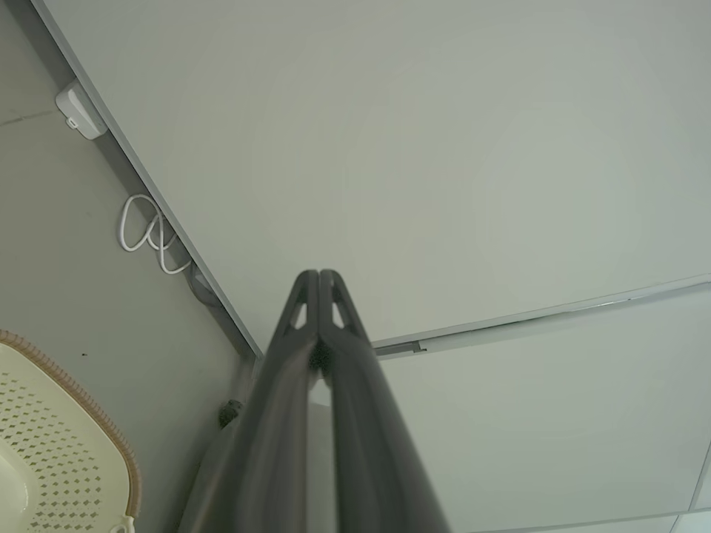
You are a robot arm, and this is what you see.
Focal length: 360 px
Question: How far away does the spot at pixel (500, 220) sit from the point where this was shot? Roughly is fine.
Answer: approx. 74 cm

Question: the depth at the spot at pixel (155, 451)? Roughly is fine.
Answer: approx. 63 cm

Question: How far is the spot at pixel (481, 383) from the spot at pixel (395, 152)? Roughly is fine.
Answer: approx. 68 cm

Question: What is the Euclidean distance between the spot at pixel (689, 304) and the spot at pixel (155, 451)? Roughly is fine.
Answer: approx. 116 cm

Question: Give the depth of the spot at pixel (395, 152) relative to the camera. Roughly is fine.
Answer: approx. 66 cm

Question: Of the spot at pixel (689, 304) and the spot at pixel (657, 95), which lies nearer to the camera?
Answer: the spot at pixel (657, 95)

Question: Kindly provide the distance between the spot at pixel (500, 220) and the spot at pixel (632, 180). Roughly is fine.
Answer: approx. 24 cm

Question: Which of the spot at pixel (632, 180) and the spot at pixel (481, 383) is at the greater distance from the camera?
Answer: the spot at pixel (481, 383)

